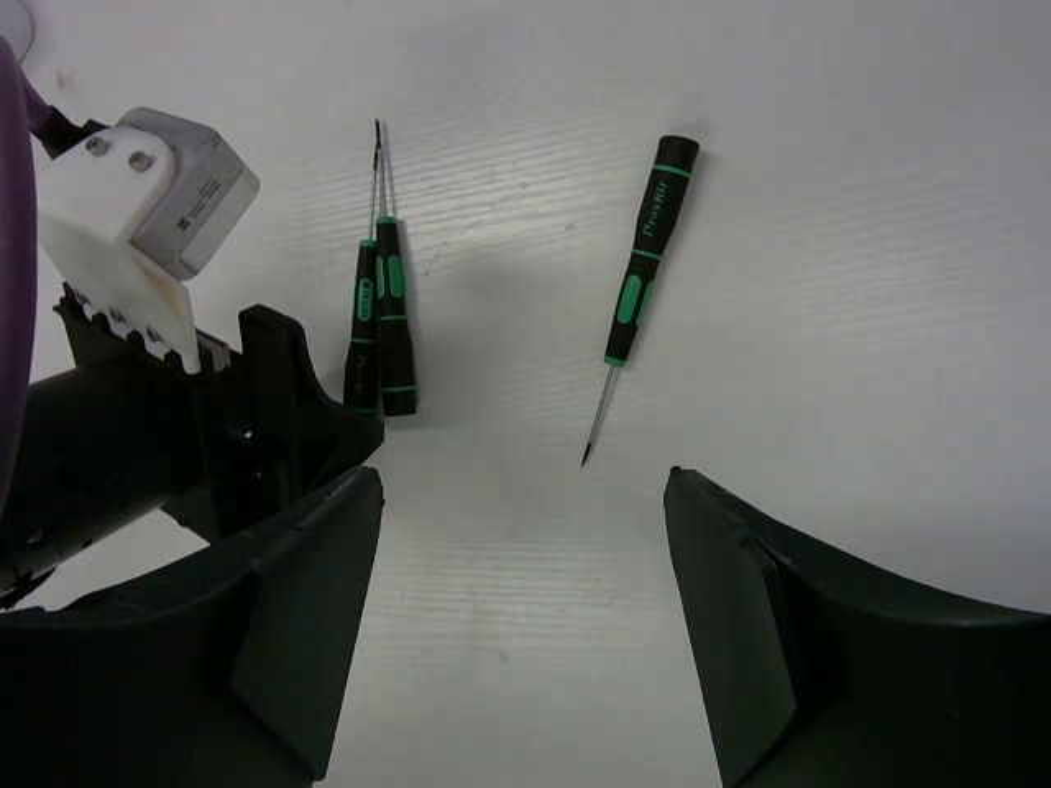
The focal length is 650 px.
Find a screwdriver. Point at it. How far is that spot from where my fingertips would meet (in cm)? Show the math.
Where the fingertips would meet: at (519, 482), depth ~ 14.9 cm
Screwdriver: at (677, 151), depth ~ 25.8 cm
Ahead = object depth - fingertip depth = 25.8 - 14.9 = 10.9 cm
Right of the fingertips ~ 6.3 cm
Down from the fingertips ~ -11.7 cm
Total distance = sqrt(ahead**2 + right**2 + down**2) = sqrt(10.9**2 + 6.3**2 + (-11.7)**2) = 17.2 cm
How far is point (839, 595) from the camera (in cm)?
7.3
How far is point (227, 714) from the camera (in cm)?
7.6
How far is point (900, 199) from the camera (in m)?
0.25
